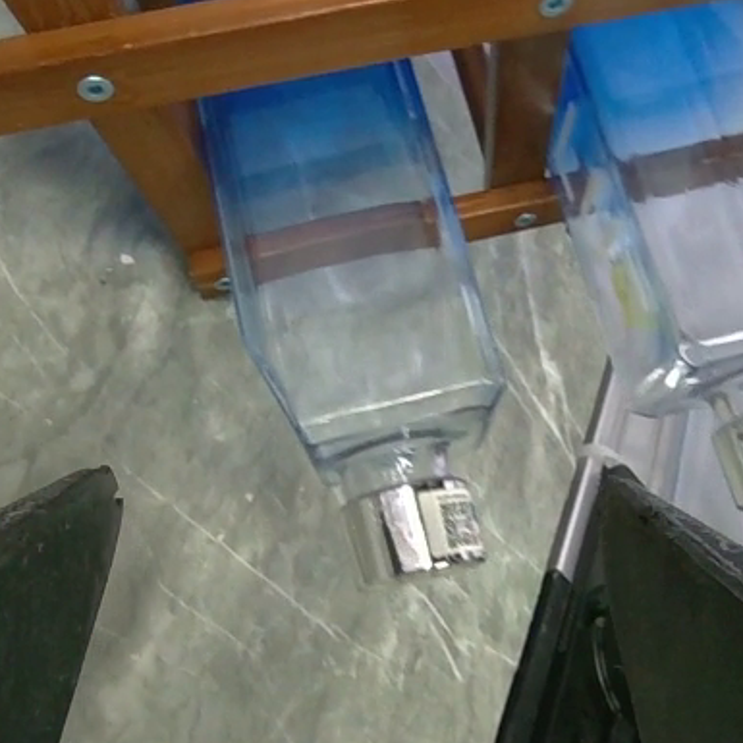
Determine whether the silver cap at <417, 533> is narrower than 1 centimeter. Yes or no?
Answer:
no
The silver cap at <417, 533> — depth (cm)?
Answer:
19.9 centimeters
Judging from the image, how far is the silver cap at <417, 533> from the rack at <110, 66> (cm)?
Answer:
12.4 centimeters
